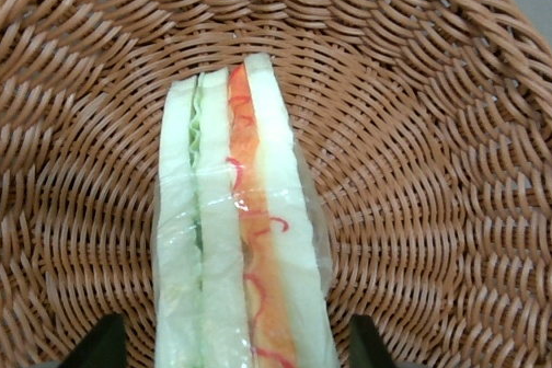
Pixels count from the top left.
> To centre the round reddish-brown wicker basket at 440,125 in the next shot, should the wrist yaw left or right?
Right.
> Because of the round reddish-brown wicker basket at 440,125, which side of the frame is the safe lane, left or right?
Left.
